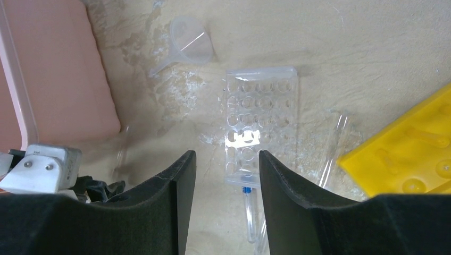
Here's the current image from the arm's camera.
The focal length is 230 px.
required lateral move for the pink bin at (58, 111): left
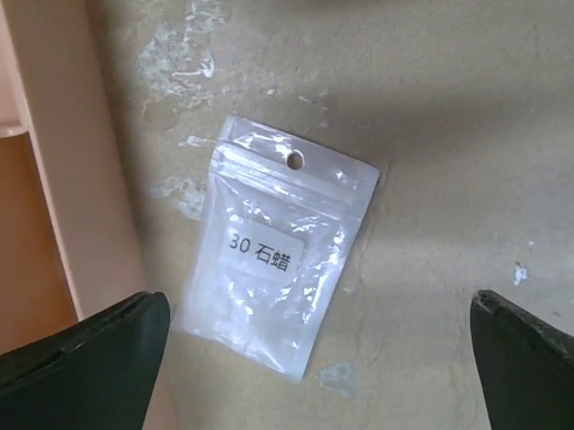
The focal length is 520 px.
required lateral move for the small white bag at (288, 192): left
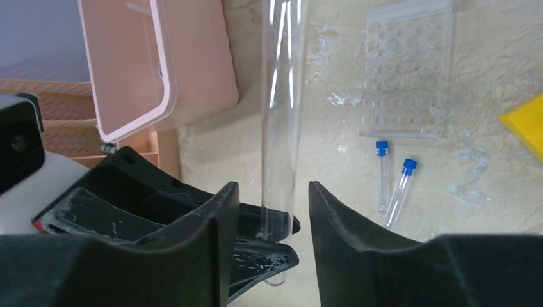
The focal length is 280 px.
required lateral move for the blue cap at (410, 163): right
